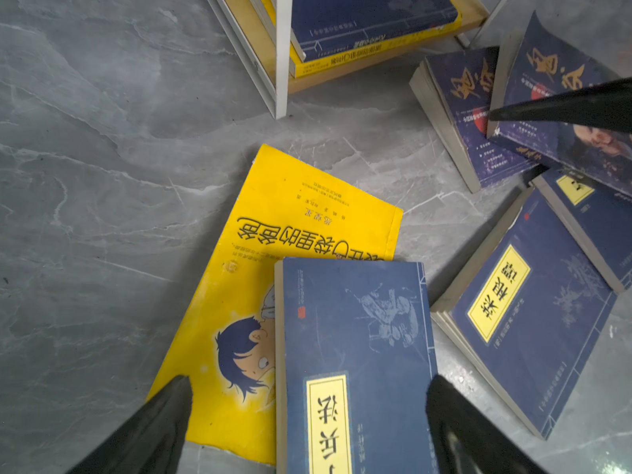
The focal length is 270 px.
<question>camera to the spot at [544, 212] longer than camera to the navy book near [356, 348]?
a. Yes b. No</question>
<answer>a</answer>
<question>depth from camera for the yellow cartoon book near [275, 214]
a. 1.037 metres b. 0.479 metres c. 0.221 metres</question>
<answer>c</answer>
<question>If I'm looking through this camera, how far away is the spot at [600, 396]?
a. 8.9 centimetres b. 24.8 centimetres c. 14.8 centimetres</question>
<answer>b</answer>
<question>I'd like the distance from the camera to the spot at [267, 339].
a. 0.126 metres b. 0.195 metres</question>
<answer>b</answer>
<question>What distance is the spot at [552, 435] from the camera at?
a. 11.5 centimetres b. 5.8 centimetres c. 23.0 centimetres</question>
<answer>c</answer>
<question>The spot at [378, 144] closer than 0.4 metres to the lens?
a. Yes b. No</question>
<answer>a</answer>
